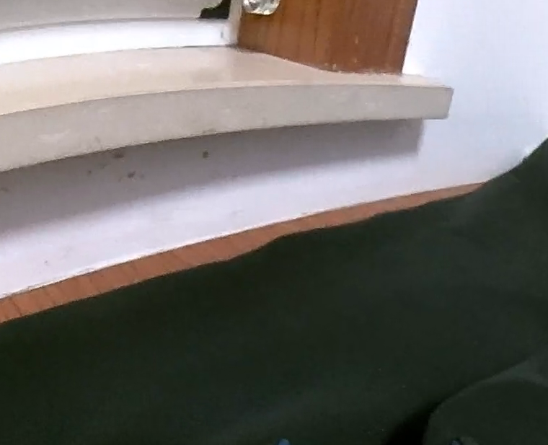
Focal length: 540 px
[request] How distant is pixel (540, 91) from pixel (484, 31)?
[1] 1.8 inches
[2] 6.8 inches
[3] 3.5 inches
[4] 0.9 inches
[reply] 2
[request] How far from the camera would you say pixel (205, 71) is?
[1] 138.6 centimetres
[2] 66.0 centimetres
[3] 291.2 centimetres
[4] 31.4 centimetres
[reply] 4
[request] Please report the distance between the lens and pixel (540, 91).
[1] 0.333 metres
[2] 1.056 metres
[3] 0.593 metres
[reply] 3
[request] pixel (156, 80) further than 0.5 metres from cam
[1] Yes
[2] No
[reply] 2
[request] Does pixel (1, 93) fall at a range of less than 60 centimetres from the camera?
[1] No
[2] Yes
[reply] 2
